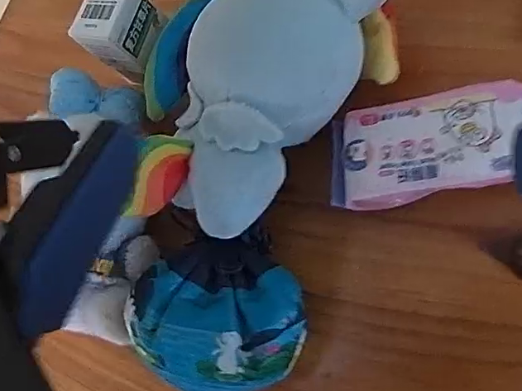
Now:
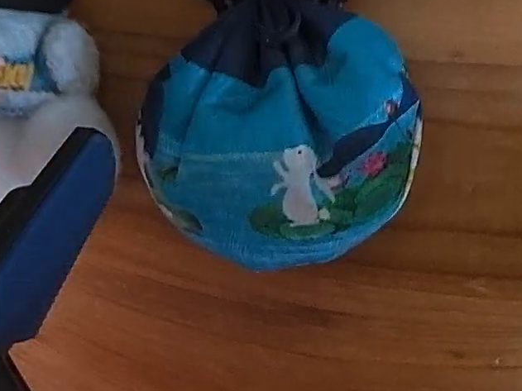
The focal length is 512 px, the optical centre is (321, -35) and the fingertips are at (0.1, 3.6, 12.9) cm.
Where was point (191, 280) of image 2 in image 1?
out of view
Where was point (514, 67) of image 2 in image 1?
[371, 306]
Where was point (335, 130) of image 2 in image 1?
[254, 327]
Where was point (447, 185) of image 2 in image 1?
[314, 369]
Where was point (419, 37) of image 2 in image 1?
[313, 278]
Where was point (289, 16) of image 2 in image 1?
[237, 260]
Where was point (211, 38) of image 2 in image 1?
[187, 260]
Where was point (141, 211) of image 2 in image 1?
[125, 347]
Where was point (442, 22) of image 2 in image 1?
[329, 271]
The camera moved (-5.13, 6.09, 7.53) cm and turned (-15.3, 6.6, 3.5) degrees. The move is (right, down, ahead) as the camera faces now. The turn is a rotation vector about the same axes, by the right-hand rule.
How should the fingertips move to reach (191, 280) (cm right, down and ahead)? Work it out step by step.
Same point in image 1: out of view, so can't triangulate
Depth by eye ≈ 14.3 cm
Right of the camera ≈ -4.3 cm
Down from the camera ≈ 10.5 cm
From the fingertips = (right, down, depth) - fingertips = (-4.3, 10.5, 14.3) - (0.1, 3.6, 12.9) = (-4.4, 6.9, 1.4) cm
Would closing now pinch that exact spot? no
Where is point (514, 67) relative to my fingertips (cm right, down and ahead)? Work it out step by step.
Same point in image 1: (371, 306)
Lens distortion: large, but it has little effect on this depth
Corrected for the turn = (371, 306) rotated by (15.3, -6.6, -3.5) degrees = (323, 132)
Parallax in x = 323 - 514 = -191 px
Pixels from centre = 323 - 321 = 2 px
Depth = (focal length · move right - pixels from centre · move ahead) / parallax = (512 · (-5.13) - 2 · 7.53) / (-191) = (-2626.56 - 15.06) / (-191) = -2641.62 / (-191) = 13.8 cm
Right of the camera ≈ 5.6 cm
Down from the camera ≈ 3.0 cm
From the fingertips = (right, down, depth) - fingertips = (5.6, 3.0, 13.8) - (0.1, 3.6, 12.9) = (5.5, -0.6, 0.9) cm
Would closing now pinch that exact spot? no
